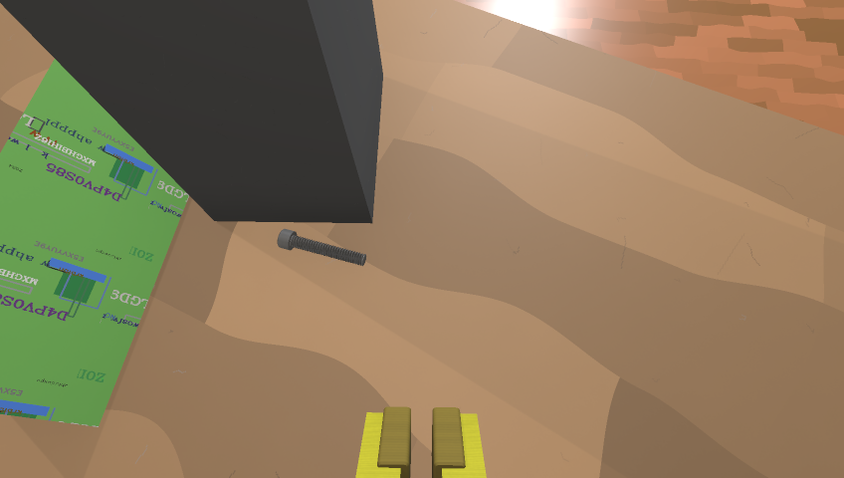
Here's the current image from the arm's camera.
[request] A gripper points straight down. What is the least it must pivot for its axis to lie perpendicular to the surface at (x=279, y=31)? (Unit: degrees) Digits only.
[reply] 90
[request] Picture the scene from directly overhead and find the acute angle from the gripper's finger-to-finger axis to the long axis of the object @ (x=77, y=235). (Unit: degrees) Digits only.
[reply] 81
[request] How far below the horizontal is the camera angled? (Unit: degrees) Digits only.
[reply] 67
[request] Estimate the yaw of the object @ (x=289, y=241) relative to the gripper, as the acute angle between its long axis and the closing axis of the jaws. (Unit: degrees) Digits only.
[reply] 16
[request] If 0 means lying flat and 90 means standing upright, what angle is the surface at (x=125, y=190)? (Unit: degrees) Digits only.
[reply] 53
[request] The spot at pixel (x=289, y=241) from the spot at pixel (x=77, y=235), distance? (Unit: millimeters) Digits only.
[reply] 87
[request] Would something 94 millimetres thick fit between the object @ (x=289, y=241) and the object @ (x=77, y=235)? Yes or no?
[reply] no
